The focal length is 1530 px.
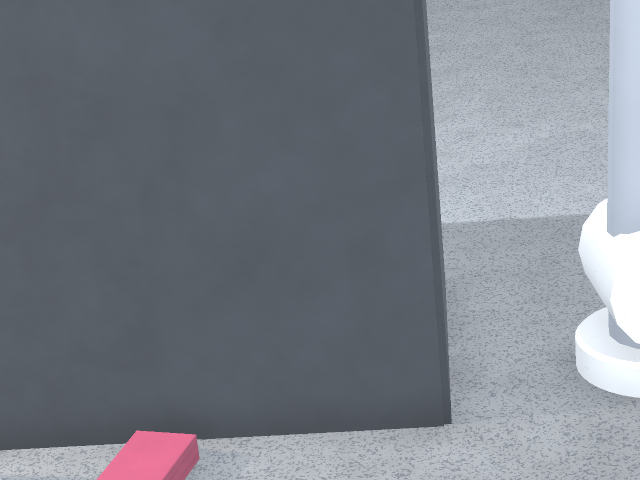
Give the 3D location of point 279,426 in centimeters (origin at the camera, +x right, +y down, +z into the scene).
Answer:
(-3.4, 15.7, 129.1)

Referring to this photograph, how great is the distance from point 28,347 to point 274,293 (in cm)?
21.4

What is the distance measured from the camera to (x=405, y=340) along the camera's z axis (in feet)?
4.117

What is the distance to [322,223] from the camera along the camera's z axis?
122.1cm

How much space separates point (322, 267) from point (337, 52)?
0.178m

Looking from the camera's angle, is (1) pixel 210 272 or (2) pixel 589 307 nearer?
(1) pixel 210 272

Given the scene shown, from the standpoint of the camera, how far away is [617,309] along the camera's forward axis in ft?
4.142

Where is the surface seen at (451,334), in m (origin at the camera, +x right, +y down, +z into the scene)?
(0.124, 0.089, 1.448)

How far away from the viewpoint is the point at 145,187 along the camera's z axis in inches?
47.99

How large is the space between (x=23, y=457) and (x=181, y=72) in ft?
1.198

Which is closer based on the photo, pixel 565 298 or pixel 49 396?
pixel 49 396

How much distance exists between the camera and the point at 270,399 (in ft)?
4.207

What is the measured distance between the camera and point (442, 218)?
5.696 ft

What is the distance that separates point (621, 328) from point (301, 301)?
26.7cm

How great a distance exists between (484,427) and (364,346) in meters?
0.122

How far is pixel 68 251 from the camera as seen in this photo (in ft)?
4.079

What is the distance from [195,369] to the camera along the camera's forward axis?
1276mm

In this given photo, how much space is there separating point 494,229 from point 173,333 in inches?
21.07

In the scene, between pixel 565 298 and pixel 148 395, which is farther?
pixel 565 298

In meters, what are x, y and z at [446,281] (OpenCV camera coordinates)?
(0.129, 0.042, 1.567)

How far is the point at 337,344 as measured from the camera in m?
1.260
